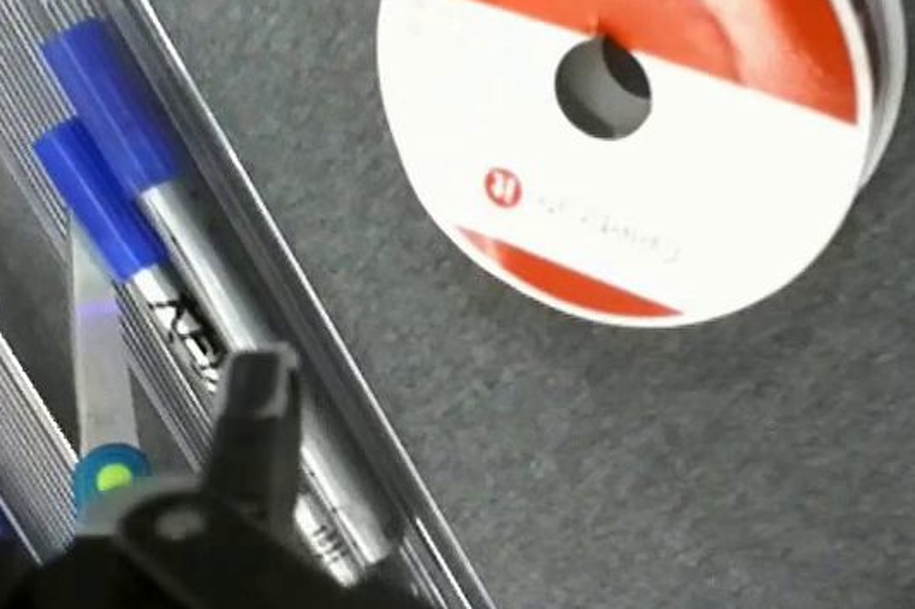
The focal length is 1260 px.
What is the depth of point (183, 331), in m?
0.344
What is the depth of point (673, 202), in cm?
24.2
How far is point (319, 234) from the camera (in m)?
0.336
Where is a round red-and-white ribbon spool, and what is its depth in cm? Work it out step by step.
Position in the image: (681, 124)
Opposite edges: (377, 72), (905, 72)
Size in the image = 905 − 377 = 528 px
Real size ≈ 10.4 cm
Distance = focal length × real size ÷ size in the image = 1260 × 10.4 ÷ 528 = 24.8 cm
